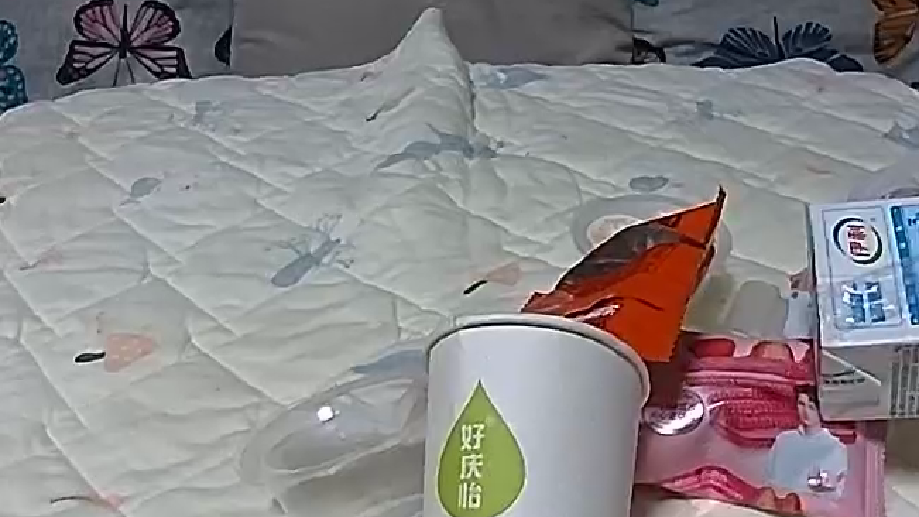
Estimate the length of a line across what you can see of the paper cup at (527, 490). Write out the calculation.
Real size: about 5.3 cm
Edge pixels: (425, 483), (629, 498)
Apparent size = sqrt((629 - 425)^2 + (498 - 483)^2) = 205 px
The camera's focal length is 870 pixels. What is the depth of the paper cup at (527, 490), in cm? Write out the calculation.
Distance = focal length * real size / apparent size = 870 * 5.3 / 205 = 22.5 cm
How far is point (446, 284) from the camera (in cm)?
39.3
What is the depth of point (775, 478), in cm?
26.6
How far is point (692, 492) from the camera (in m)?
0.285
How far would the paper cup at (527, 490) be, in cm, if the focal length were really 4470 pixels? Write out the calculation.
Distance = focal length * real size / apparent size = 4470 * 5.3 / 205 = 115.6 cm
